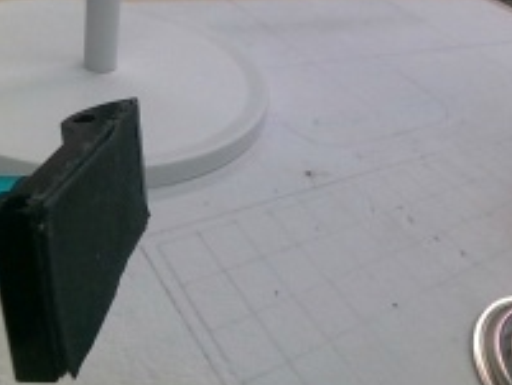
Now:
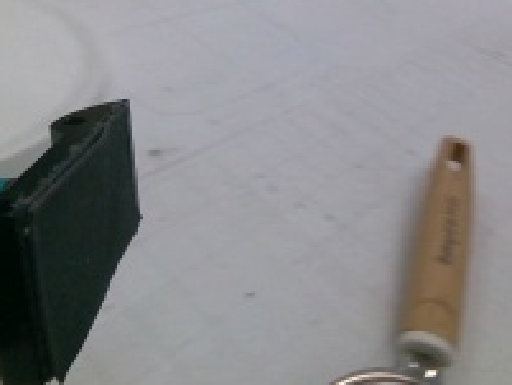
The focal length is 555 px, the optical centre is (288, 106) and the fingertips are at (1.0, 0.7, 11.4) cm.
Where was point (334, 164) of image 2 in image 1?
[467, 208]
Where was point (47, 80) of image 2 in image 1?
[222, 100]
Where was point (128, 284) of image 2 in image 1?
[291, 279]
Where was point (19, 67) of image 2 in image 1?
[198, 87]
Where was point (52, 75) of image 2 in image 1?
[225, 96]
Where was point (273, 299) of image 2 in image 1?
[416, 313]
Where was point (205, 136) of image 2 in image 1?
[350, 166]
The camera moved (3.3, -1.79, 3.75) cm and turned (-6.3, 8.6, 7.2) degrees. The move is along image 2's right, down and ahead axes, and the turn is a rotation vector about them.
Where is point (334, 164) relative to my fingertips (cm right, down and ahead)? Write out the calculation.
Same point in image 1: (467, 208)
Lens distortion: small
Without the rotation = (467, 208) rotated by (6.3, -8.6, -7.2) degrees = (384, 126)
Parallax in x = 384 - 334 = 50 px
Pixels from centre = 384 - 288 = 96 px
Depth = (focal length * move right - pixels from centre * move ahead) / parallax = (555 * 3.3 - 96 * 3.75) / 50 = (1831.5 - 360) / 50 = 1471.5 / 50 = 29.4 cm
Right of the camera = (x - centre x) * depth / focal length = (334 - 288) * 29.4 / 555 = 2.4 cm
Down from the camera = (y - centre y) * depth / focal length = (164 - 106) * 29.4 / 555 = 3.1 cm
From the fingertips = (right, down, depth) - fingertips = (2.4, 3.1, 29.4) - (1.0, 0.7, 11.4) = (1.4, 2.4, 18.0) cm
Is that point where the fingertips would close? no
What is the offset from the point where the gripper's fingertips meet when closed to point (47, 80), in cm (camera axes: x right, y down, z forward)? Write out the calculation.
Same point in image 1: (222, 100)
Lens distortion: small
Without the rotation = (222, 100) rotated by (6.3, -8.6, -7.2) degrees = (131, 52)
Parallax in x = 131 - 47 = 84 px
Pixels from centre = 131 - 288 = -157 px
Depth = (focal length * move right - pixels from centre * move ahead) / parallax = (555 * 3.3 - (-157) * 3.75) / 84 = (1831.5 - (-588.75)) / 84 = 2420.25 / 84 = 28.8 cm
Right of the camera = (x - centre x) * depth / focal length = (47 - 288) * 28.8 / 555 = -12.5 cm
Down from the camera = (y - centre y) * depth / focal length = (80 - 106) * 28.8 / 555 = -1.3 cm
From the fingertips = (right, down, depth) - fingertips = (-12.5, -1.3, 28.8) - (1.0, 0.7, 11.4) = (-13.5, -2.0, 17.4) cm
Is that point where the fingertips would close? no
